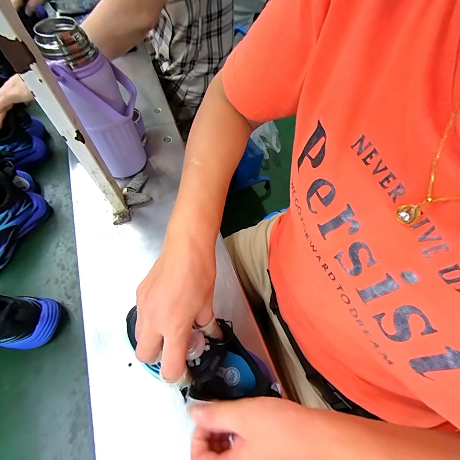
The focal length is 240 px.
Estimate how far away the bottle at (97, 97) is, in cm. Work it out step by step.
Edge pixels: (54, 17), (143, 169)
Real size ≈ 29.0 cm
Apparent size = √((143 - 54)² + (169 - 17)²) = 176 px
Depth = focal length · real size / apparent size = 240 · 29.0 / 176 = 39.5 cm
